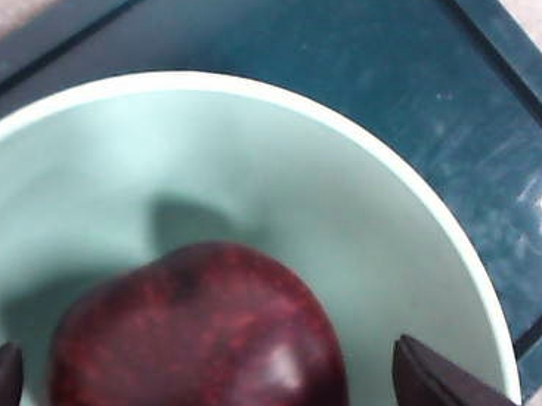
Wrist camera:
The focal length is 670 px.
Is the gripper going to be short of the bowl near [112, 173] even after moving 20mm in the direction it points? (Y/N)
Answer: Y.
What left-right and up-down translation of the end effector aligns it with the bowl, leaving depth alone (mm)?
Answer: left by 23 and up by 23
